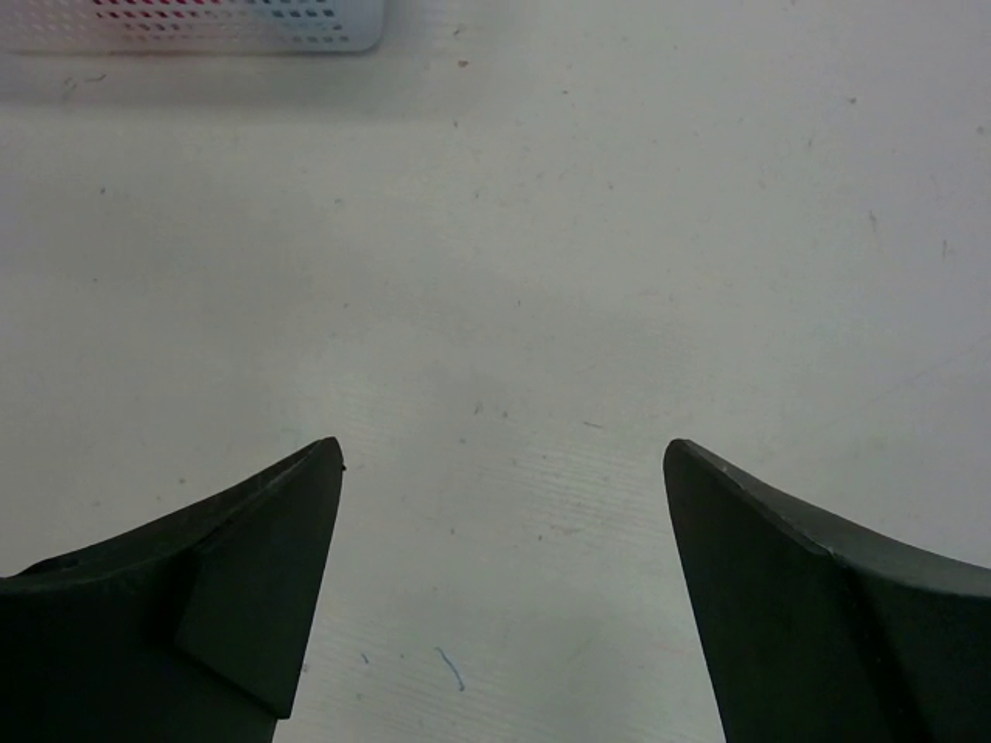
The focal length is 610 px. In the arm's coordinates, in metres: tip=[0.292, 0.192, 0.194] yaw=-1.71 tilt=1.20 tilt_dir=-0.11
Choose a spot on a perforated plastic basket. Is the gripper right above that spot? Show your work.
Perforated plastic basket: at (146, 27)
Spot straight below the gripper: (531, 524)
Gap right in the picture ≈ -0.242 m
Gap up in the picture ≈ 0.309 m
Picture right, in the arm's axes = (cos(yaw), sin(yaw)) = (cos(-1.71), sin(-1.71)) = (-0.139, -0.990)
Picture up, in the arm's axes = (-sin(yaw), cos(yaw)) = (0.990, -0.139)
Move = gap right × picture right + gap up × picture up = -0.242 × (-0.139, -0.990) + 0.309 × (0.990, -0.139) = (0.340, 0.197) m
Goal = tip + move = (0.292, 0.192) + (0.340, 0.197) = (0.632, 0.389) m
Length of the move = √(0.340² + 0.197²) = 0.393 m
Lined up (within 0.02 m)? 0.393 ≥ 0.02, so no
